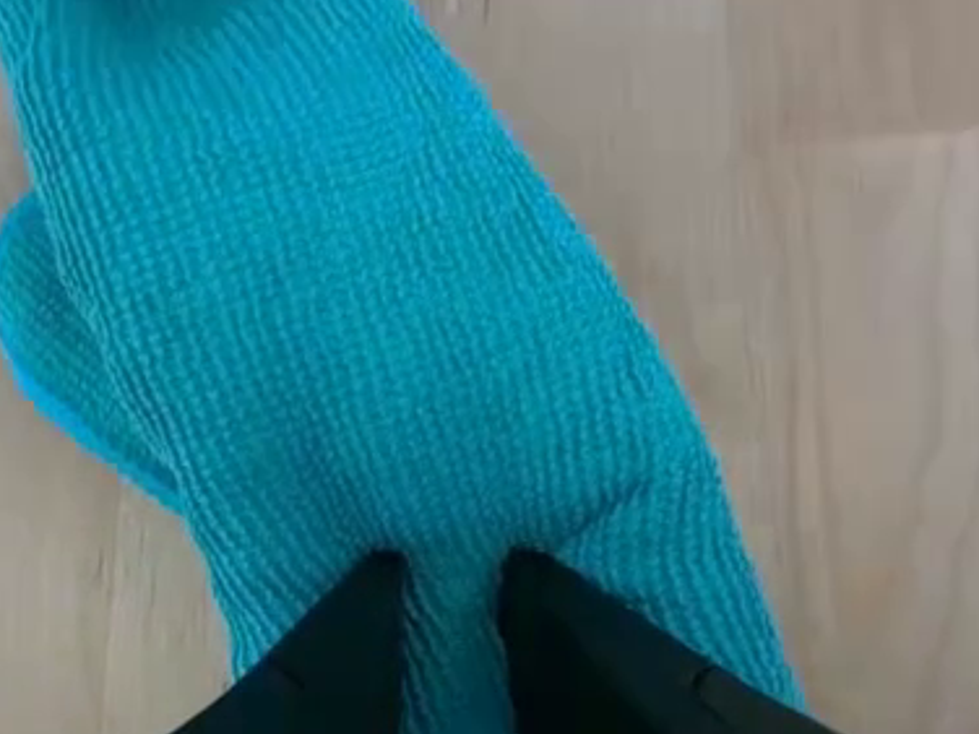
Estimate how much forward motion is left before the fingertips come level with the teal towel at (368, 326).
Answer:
Roughly 5 mm
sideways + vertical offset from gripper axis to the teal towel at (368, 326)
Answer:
11 mm left, 36 mm up
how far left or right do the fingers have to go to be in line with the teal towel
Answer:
11 mm left
